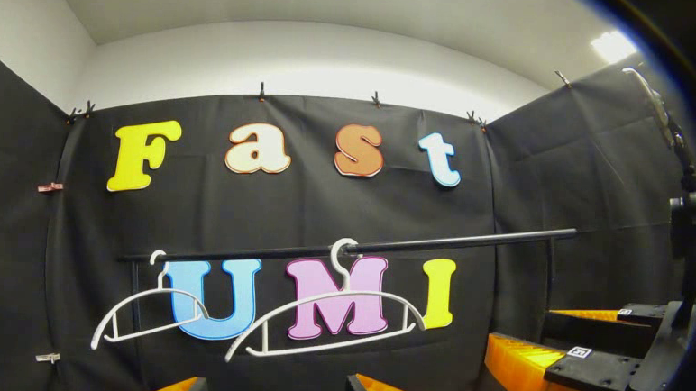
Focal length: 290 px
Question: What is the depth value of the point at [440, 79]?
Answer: 154.3 centimeters

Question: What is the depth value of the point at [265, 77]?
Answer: 125.1 centimeters

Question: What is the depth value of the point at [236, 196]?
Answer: 94.7 centimeters

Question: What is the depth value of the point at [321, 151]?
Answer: 109.5 centimeters

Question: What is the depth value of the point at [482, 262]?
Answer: 111.8 centimeters

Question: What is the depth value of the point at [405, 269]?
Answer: 99.7 centimeters

